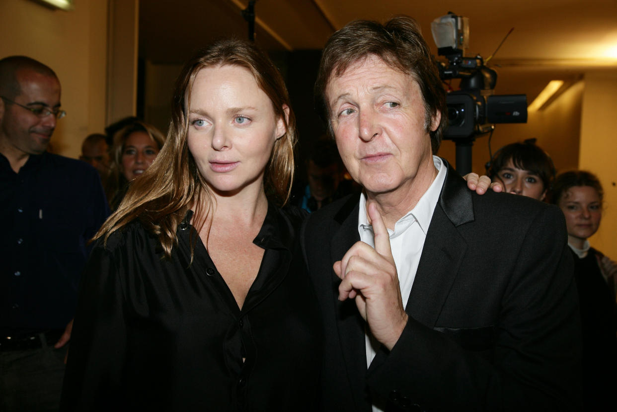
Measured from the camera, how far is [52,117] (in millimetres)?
2574

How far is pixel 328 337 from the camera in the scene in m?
1.52

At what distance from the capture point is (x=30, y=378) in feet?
7.68

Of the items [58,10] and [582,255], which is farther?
[58,10]

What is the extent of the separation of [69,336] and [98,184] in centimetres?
87

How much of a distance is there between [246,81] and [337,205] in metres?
0.58

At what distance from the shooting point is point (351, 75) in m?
1.46

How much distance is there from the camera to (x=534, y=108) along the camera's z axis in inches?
444

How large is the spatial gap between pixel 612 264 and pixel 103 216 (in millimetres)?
3092

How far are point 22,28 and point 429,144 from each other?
3600 millimetres

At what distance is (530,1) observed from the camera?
18.2 feet

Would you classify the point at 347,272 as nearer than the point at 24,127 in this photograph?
Yes

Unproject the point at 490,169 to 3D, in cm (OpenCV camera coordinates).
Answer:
(108, -22, 276)

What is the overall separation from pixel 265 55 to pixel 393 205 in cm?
71

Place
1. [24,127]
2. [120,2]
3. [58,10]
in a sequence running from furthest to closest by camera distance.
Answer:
[120,2], [58,10], [24,127]

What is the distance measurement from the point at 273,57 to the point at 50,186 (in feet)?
18.5

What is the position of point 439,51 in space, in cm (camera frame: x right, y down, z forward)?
(64, -76, 228)

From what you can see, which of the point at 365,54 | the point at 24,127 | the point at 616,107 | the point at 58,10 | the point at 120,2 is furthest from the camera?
the point at 616,107

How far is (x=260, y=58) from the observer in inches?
63.3

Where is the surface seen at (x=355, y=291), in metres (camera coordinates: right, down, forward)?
(0.12, 0.22, 1.22)

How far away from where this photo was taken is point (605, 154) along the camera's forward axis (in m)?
8.57

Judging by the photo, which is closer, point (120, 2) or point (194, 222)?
point (194, 222)

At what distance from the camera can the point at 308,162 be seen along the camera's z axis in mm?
4047
